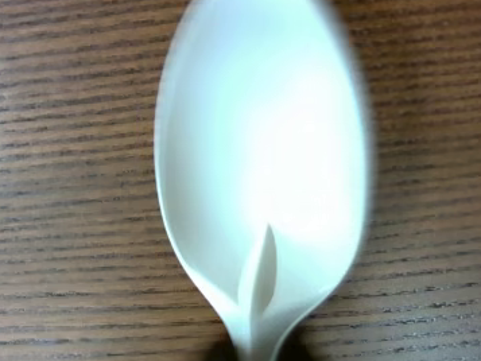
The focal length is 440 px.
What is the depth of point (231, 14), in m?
0.076
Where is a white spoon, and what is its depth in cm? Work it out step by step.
Location: (264, 150)
Edge pixels: (161, 204), (368, 204)
Size in pixels = 368 - 161 = 207 px
Actual size ≈ 4.1 cm
Distance = focal length * actual size / size in pixels = 440 * 4.1 / 207 = 8.7 cm
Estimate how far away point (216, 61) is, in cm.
7.8
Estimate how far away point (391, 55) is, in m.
0.081
